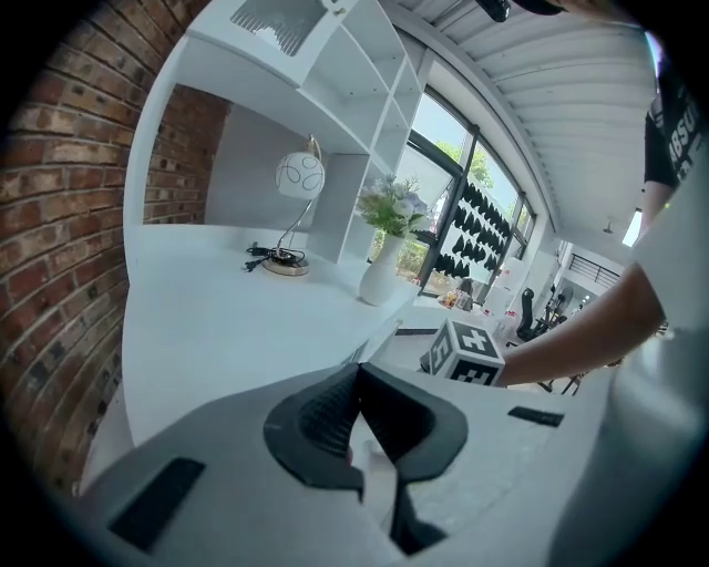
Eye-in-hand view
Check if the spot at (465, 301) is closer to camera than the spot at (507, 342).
Yep
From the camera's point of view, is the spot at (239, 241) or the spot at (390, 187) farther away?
The spot at (239, 241)
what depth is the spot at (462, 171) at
Approximately 1545 mm
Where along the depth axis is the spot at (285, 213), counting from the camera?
Approximately 919 mm
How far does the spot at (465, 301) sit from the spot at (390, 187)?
Approximately 2308 mm
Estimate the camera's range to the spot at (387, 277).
Approximately 455 mm
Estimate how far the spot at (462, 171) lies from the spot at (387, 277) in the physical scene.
Approximately 2037 mm
